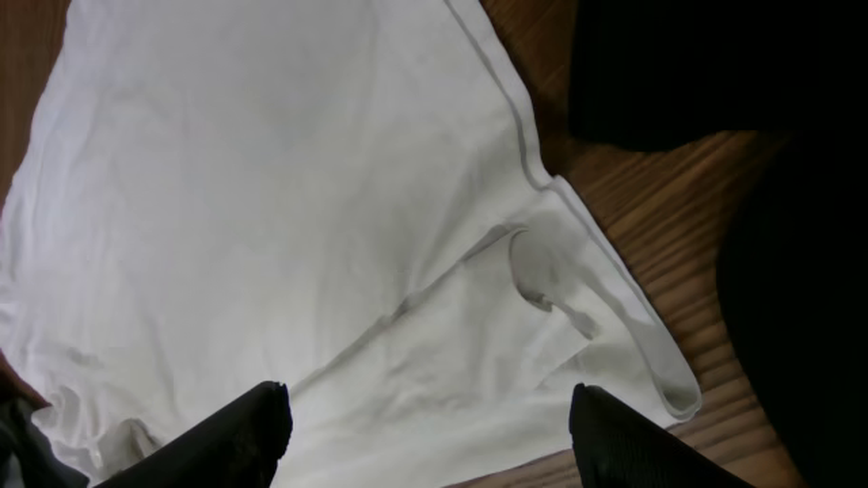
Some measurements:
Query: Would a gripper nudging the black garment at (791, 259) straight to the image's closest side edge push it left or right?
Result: right
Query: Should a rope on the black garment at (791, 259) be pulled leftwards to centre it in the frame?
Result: yes
